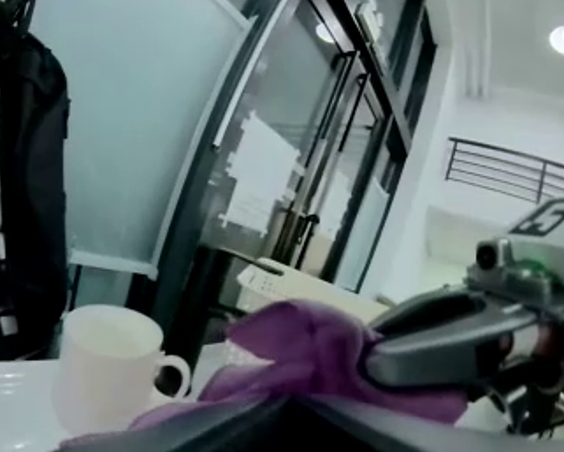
Now determine: the point at (301, 48) or the point at (512, 236), which is farther from the camera?
the point at (301, 48)
Now determine: the point at (443, 342) or the point at (329, 285), which is farther from the camera?
the point at (329, 285)
Now determine: the point at (197, 106) or the point at (510, 166), which is farther from the camera?
the point at (510, 166)
Estimate the distance from the camera to the point at (259, 192). Report lengths in inches.
~56.0 inches
Distance of the point at (259, 192) relative to the point at (329, 285) (inches)?
~38.6 inches
The point at (510, 166) from the point at (443, 342), distance (inches)?
~169.7 inches
